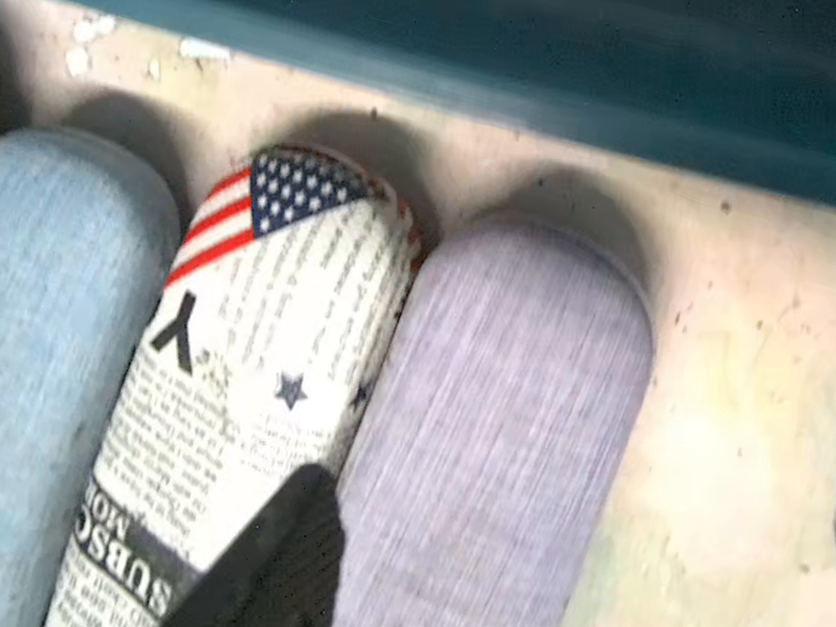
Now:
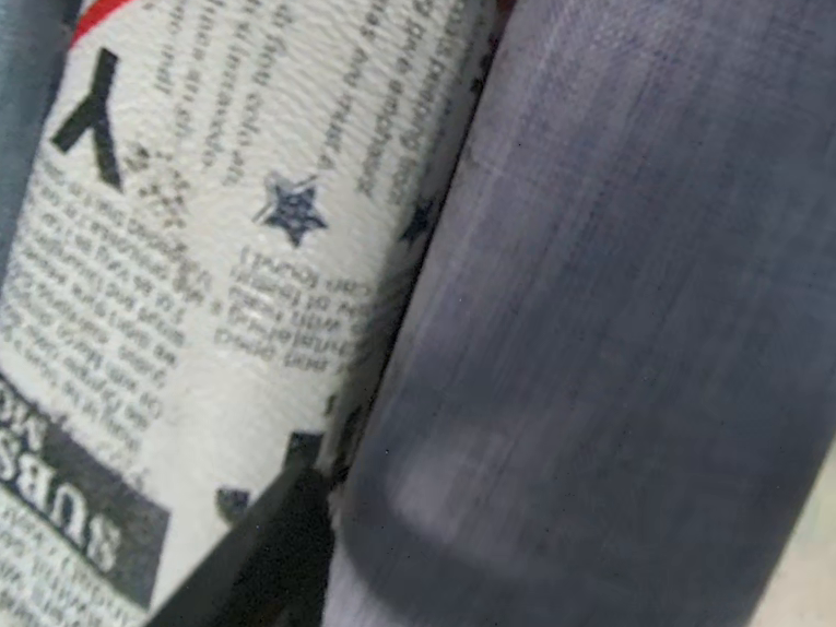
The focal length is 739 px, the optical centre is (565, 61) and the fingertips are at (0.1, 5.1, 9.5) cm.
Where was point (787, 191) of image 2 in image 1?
[556, 380]
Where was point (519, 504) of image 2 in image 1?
[407, 564]
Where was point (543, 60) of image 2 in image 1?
[428, 308]
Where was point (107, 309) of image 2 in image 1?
[176, 447]
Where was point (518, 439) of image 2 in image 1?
[408, 524]
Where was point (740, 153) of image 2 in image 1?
[530, 359]
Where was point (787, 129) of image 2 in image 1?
[556, 346]
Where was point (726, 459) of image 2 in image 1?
[526, 538]
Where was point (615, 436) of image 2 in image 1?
[462, 522]
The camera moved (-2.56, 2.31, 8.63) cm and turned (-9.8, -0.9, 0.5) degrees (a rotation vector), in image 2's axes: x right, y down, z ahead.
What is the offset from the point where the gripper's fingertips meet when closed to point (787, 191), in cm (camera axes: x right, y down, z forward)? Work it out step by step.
Match in image 1: (556, 380)
Lens distortion: small
With the camera's turn undone = (556, 380) rotated by (9.8, 0.9, -0.5) degrees = (570, 239)
Parallax in x = 570 - 787 = -217 px
Pixels from centre = 570 - 565 = 5 px
Depth = (focal length · move right - pixels from centre · move ahead) / parallax = (739 · (-2.56) - 5 · 8.63) / (-217) = (-1891.84 - 43.15) / (-217) = -1934.99 / (-217) = 8.9 cm
Right of the camera = (x - centre x) · depth / focal length = (787 - 565) · 8.9 / 739 = 2.7 cm
Down from the camera = (y - centre y) · depth / focal length = (191 - 61) · 8.9 / 739 = 1.6 cm
Offset = (right, down, depth) - fingertips = (2.7, 1.6, 8.9) - (0.1, 5.1, 9.5) = (2.6, -3.5, -0.6) cm
Between the fingers? no
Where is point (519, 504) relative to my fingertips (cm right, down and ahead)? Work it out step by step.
Match in image 1: (407, 564)
Lens distortion: small, but non-square pixels can throw off triangulation
Depth by eye ≈ 9.2 cm
Right of the camera ≈ -0.6 cm
Down from the camera ≈ 5.2 cm
Offset = (right, down, depth) - fingertips = (-0.6, 5.2, 9.2) - (0.1, 5.1, 9.5) = (-0.7, 0.1, -0.3) cm
Between the fingers? yes
